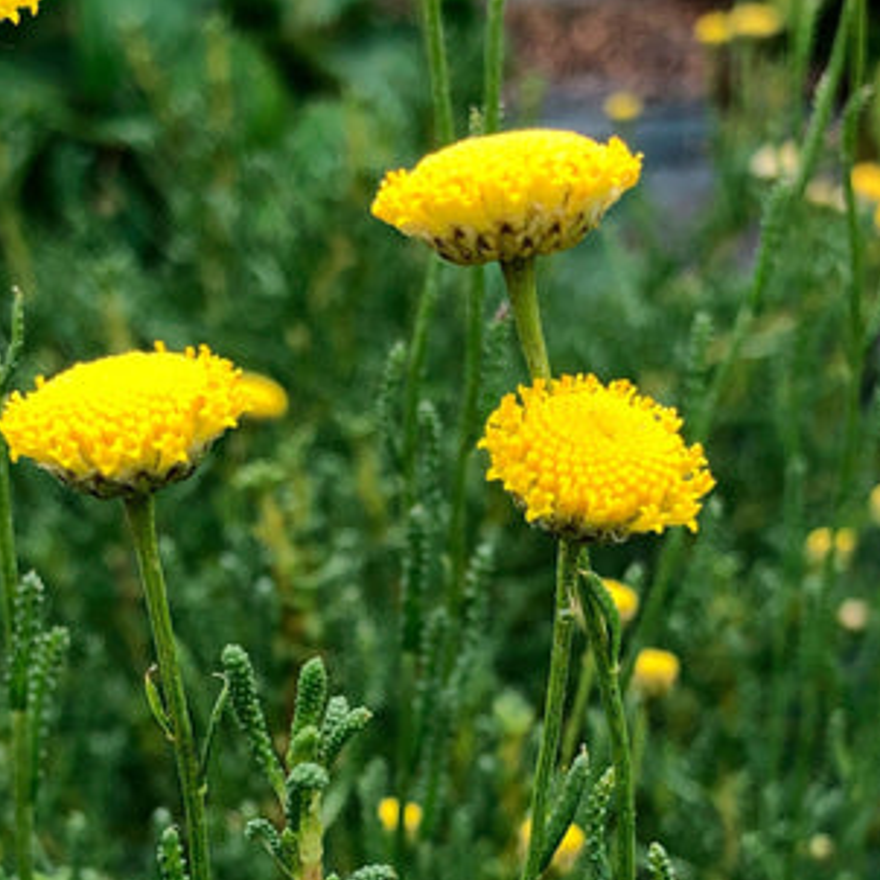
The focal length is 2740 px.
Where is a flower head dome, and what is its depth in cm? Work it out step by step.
Position in the image: (508, 193)
Edge pixels: (374, 214), (639, 170)
Apparent span = sqrt((639 - 374)^2 + (214 - 170)^2) = 269 px
Real span ≈ 1.7 cm
Distance from the camera = focal length * real span / apparent span = 2740 * 1.7 / 269 = 17.3 cm
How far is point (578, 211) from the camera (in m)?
0.17
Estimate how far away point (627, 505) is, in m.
0.17
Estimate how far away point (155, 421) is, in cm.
17.1
